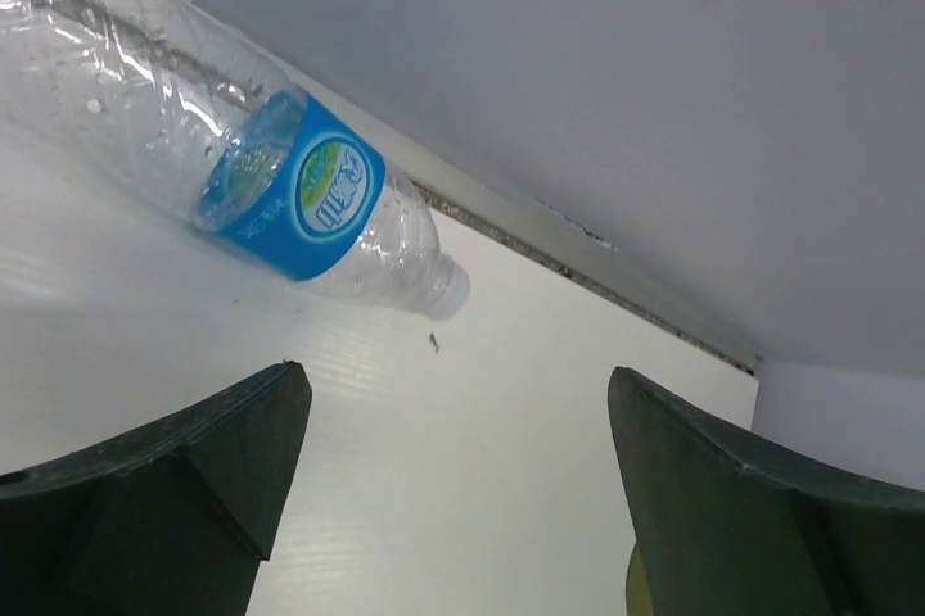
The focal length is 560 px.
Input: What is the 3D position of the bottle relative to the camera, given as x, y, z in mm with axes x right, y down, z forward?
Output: -126, -86, 198
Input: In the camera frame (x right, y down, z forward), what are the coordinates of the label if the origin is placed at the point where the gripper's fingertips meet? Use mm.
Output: -53, -59, 40
